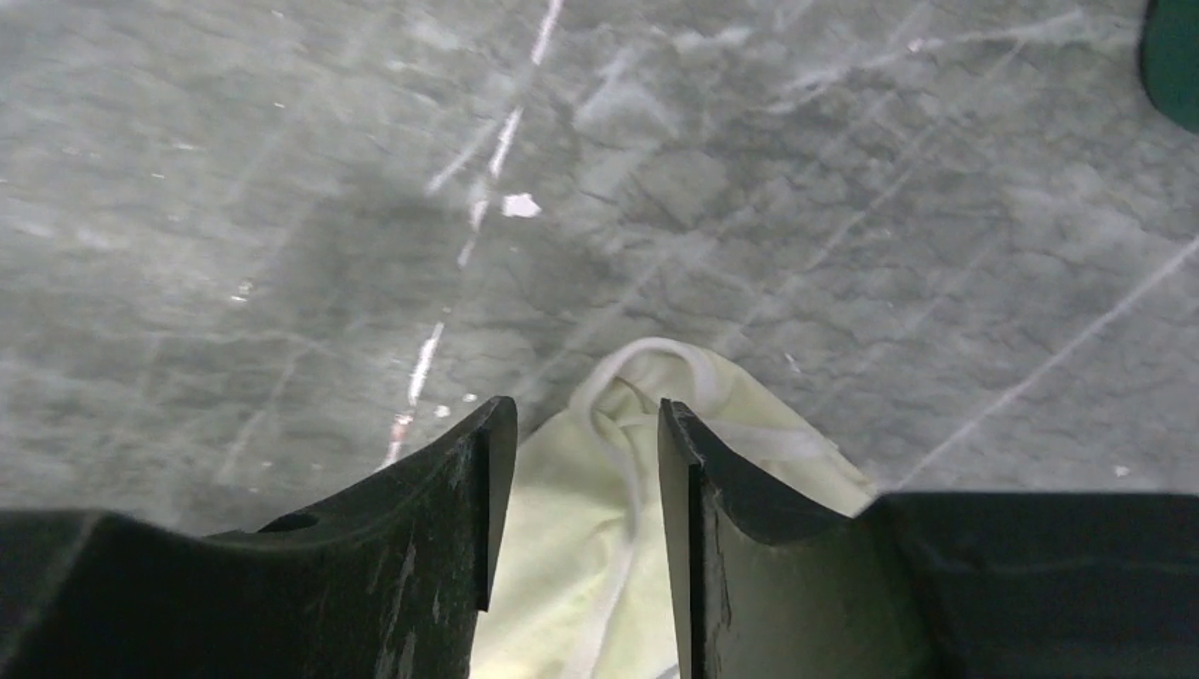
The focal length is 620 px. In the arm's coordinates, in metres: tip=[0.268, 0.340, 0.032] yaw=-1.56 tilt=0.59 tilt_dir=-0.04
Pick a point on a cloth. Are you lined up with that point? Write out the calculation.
Cloth: at (576, 623)
Spot straight below the gripper: (587, 383)
Offset right in the picture ≈ -0.005 m
Offset up in the picture ≈ -0.072 m
Picture right, in the arm's axes = (cos(yaw), sin(yaw)) = (cos(-1.56), sin(-1.56)) = (0.011, -1.000)
Picture up, in the arm's axes = (-sin(yaw), cos(yaw)) = (1.000, 0.011)
Move = offset right × picture right + offset up × picture up = -0.005 × (0.011, -1.000) + (-0.072) × (1.000, 0.011) = (-0.072, 0.004) m
New position = tip + move = (0.268, 0.340) + (-0.072, 0.004) = (0.196, 0.344) m
Length of the move = √((-0.072)² + 0.004²) = 0.072 m
Lined up (within 0.02 m)? 0.072 ≥ 0.02, so no
